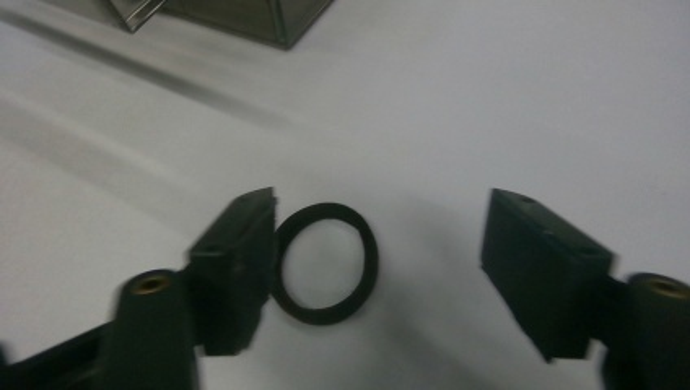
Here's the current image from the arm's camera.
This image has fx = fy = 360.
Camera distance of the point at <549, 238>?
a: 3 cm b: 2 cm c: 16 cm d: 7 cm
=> d: 7 cm
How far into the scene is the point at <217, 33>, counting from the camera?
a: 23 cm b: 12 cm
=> a: 23 cm
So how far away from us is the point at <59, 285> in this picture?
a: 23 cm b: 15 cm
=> b: 15 cm
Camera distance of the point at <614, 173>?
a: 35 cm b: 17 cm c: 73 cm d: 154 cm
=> b: 17 cm
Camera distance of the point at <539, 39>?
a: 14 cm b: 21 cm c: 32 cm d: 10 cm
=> b: 21 cm
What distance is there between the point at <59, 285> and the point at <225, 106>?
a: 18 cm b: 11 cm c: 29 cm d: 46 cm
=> b: 11 cm
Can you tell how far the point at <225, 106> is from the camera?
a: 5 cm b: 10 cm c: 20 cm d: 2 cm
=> c: 20 cm
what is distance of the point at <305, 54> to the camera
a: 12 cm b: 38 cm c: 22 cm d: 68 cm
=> c: 22 cm
